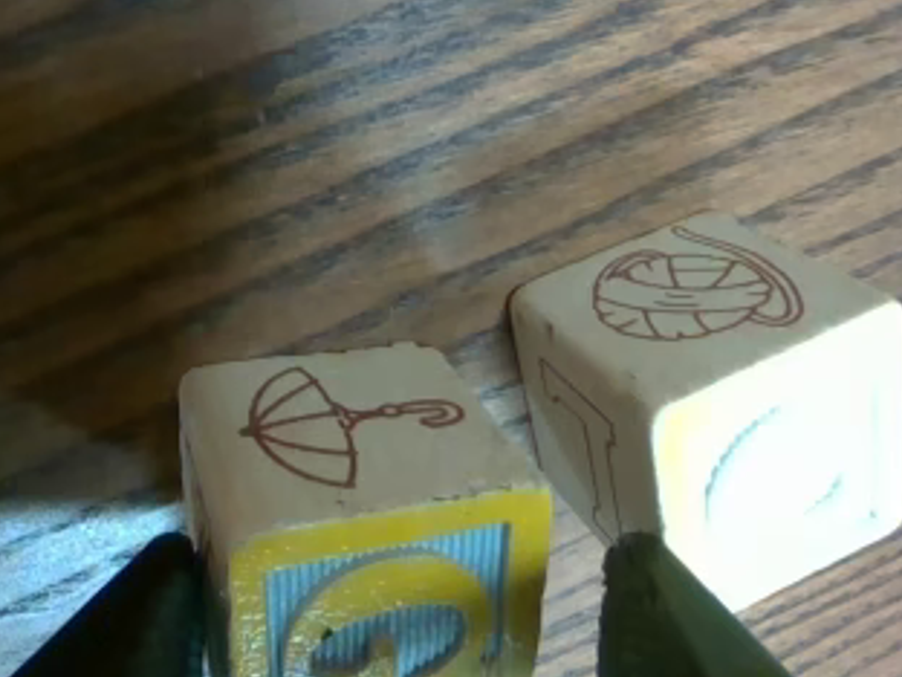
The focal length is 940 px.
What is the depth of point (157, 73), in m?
0.090
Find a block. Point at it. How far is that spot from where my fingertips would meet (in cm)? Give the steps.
Where the fingertips would meet: pixel (380, 586), depth: about 9.5 cm
Block: pixel (712, 351), depth: about 9.1 cm
Forward = object depth - fingertip depth = 9.1 - 9.5 = -0.4 cm
Right of the fingertips: about 3.2 cm
Down from the fingertips: about -2.4 cm
Straight-line distance = sqrt(forward^2 + right^2 + down^2) = sqrt((-0.4)^2 + 3.2^2 + (-2.4)^2) = 4.0 cm
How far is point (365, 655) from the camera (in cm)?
8.2
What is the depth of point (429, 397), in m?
0.095
